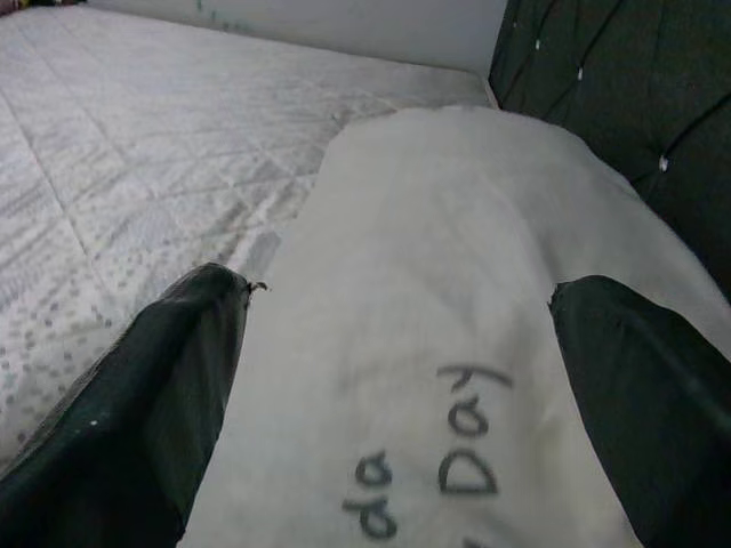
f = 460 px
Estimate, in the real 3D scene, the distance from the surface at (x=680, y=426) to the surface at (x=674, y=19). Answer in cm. 51.0 centimeters.
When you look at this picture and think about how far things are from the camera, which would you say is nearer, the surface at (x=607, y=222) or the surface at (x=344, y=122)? The surface at (x=607, y=222).
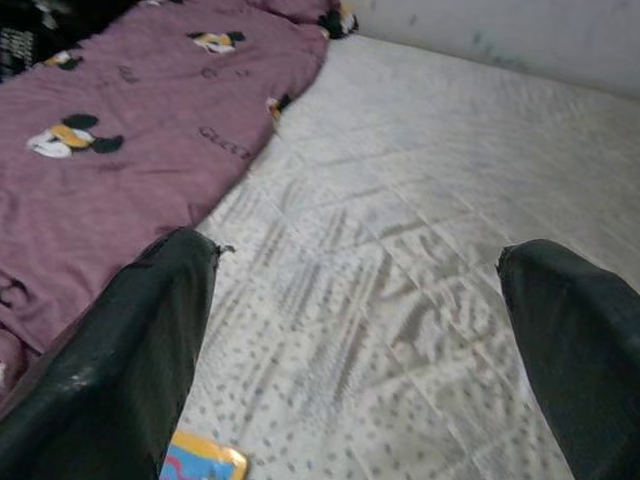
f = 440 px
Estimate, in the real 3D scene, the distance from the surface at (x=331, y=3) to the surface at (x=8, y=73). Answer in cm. 89.2 centimeters.
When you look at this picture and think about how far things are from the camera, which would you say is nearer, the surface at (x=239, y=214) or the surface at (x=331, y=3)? The surface at (x=239, y=214).
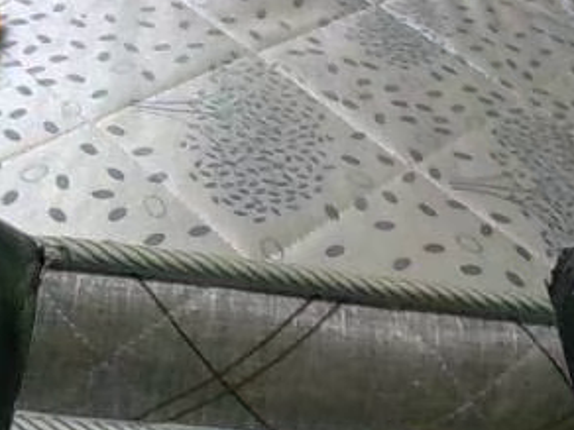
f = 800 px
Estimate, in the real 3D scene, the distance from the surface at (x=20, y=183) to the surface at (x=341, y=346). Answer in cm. 13.9 centimeters.
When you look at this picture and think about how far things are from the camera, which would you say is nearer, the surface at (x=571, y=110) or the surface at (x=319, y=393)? The surface at (x=319, y=393).
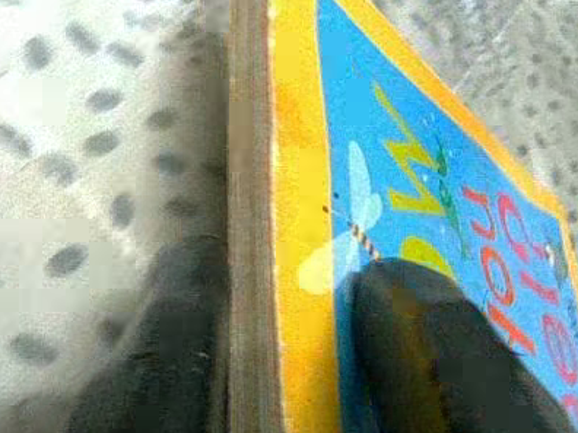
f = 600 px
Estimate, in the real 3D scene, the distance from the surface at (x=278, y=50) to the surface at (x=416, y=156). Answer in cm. 5.0 centimeters.
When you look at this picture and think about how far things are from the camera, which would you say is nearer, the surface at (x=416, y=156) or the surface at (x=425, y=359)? The surface at (x=425, y=359).
